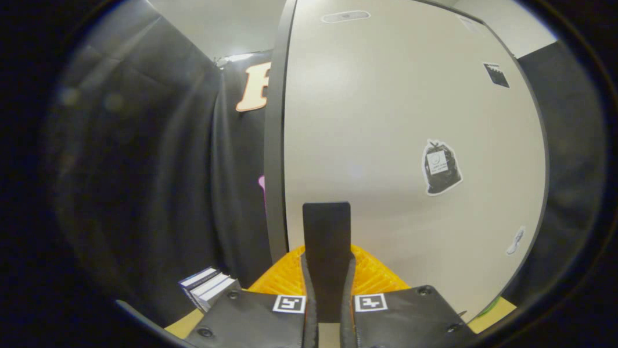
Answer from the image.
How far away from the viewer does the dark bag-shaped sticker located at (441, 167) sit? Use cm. around 13.3 cm
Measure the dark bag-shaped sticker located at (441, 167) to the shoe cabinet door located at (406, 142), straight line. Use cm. around 4.1 cm
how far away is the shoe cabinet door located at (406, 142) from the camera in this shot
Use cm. around 13.9 cm
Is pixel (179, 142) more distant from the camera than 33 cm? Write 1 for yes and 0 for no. 1
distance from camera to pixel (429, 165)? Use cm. around 13.5 cm
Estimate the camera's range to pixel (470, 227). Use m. around 0.126 m
